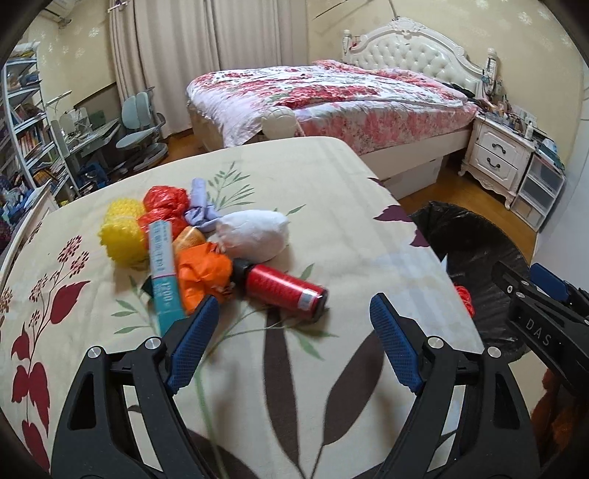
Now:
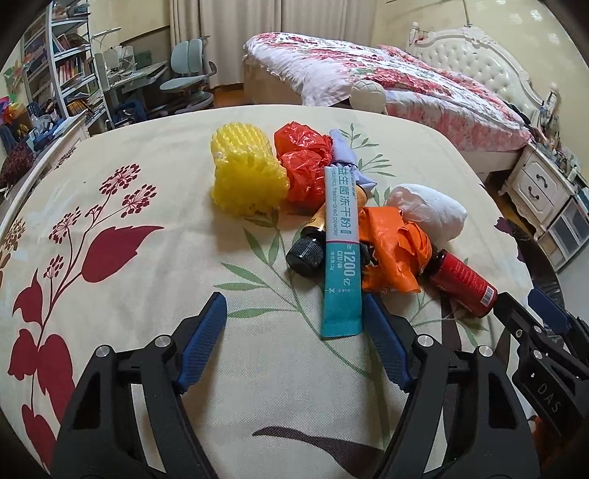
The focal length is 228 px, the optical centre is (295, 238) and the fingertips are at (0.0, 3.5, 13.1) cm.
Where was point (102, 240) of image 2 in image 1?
[59, 295]
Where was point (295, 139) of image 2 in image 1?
[149, 202]
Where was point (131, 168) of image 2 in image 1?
[76, 239]
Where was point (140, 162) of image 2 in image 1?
[81, 233]
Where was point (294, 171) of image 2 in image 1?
[144, 229]
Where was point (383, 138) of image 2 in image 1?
[260, 166]
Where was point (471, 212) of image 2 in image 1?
[341, 213]
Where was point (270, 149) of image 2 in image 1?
[140, 213]
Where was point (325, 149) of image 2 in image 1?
[175, 202]
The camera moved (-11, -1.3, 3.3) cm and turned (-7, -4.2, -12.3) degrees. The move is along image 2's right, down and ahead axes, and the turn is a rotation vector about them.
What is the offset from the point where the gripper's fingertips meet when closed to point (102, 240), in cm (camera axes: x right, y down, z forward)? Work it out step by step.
Match in image 1: (59, 295)
Lens distortion: too large to triangulate
Depth ≈ 13.8 cm
Right of the camera ≈ -16.0 cm
Down from the camera ≈ 0.2 cm
From the fingertips = (right, down, depth) - fingertips = (-16.0, 0.2, 13.8) - (0.0, 3.5, 13.1) = (-16.0, -3.3, 0.7) cm
Would the fingertips close on that exact spot? no
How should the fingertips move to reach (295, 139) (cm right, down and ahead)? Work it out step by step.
Match in image 1: (149, 202)
Lens distortion: too large to triangulate
Depth ≈ 15.1 cm
Right of the camera ≈ 0.0 cm
Down from the camera ≈ -7.0 cm
From the fingertips = (right, down, depth) - fingertips = (0.0, -7.0, 15.1) - (0.0, 3.5, 13.1) = (0.0, -10.5, 2.0) cm
Would the fingertips close on that exact spot? no
